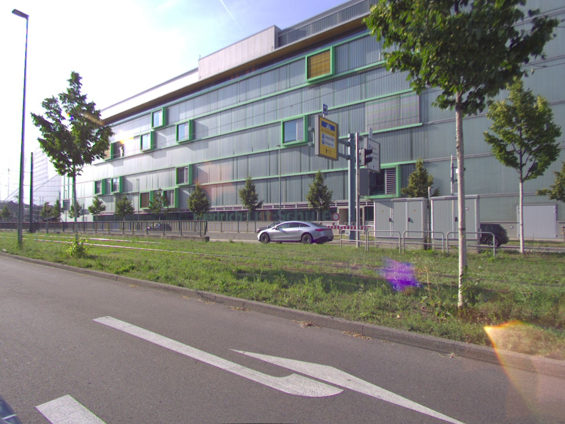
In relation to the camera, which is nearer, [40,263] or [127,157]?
[40,263]

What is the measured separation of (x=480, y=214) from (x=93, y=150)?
49.2 ft

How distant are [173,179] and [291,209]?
25854mm

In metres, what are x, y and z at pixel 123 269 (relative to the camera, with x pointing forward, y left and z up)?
(9.55, 4.42, -1.54)

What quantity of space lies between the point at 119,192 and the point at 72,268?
6715 centimetres

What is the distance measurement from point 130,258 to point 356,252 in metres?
9.42

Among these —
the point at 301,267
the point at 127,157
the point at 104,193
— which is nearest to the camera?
the point at 301,267

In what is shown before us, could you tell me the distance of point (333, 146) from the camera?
878 inches

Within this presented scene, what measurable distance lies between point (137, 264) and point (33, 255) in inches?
247

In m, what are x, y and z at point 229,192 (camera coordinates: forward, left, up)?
(52.13, 7.98, 2.79)

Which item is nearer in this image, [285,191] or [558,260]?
[558,260]

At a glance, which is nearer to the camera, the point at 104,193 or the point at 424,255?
the point at 424,255

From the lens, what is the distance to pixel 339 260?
490 inches

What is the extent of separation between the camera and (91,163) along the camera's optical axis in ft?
42.2

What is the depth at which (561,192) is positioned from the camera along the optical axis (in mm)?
24989

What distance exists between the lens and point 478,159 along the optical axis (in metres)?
33.3

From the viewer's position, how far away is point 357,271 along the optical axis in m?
10.0

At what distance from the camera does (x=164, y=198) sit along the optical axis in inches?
2414

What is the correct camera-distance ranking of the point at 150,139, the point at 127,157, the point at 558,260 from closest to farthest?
the point at 558,260
the point at 150,139
the point at 127,157

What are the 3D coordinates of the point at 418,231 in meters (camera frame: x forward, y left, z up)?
(15.36, -5.74, -0.79)

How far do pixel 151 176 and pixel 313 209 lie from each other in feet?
129

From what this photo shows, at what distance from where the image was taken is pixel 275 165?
47121 millimetres

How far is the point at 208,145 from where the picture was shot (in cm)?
5526
